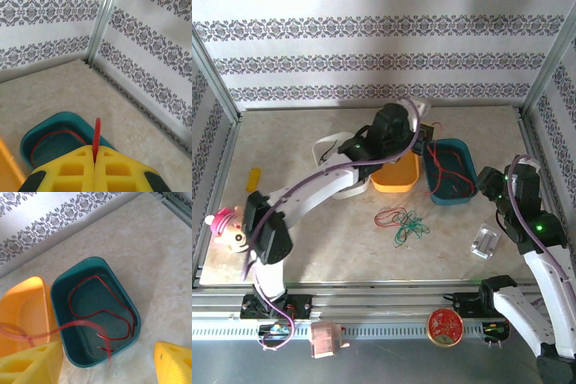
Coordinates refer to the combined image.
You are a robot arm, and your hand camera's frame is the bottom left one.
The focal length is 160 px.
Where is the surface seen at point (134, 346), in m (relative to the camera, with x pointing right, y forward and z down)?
(0.080, 0.324, 0.124)

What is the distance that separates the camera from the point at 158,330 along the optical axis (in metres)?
0.32

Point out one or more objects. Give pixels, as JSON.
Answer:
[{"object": "blurred pinkish strand", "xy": [39, 336]}]

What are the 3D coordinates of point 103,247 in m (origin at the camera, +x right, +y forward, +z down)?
(0.024, 0.502, -0.130)

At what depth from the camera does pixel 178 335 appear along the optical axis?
29.9 cm

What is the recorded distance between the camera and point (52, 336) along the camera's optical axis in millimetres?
358

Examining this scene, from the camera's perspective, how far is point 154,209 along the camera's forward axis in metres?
0.49

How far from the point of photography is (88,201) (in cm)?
53.8

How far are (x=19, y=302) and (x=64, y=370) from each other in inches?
10.66

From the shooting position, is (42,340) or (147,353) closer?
(147,353)

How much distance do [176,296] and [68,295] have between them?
0.28 m

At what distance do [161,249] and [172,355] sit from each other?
389mm

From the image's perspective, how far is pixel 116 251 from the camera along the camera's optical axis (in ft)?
1.55

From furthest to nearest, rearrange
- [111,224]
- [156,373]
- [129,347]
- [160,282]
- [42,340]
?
[111,224]
[42,340]
[160,282]
[129,347]
[156,373]

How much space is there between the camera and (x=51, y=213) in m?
0.54

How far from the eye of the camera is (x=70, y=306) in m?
0.44

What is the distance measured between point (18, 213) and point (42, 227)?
8.0cm

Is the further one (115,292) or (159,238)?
(159,238)
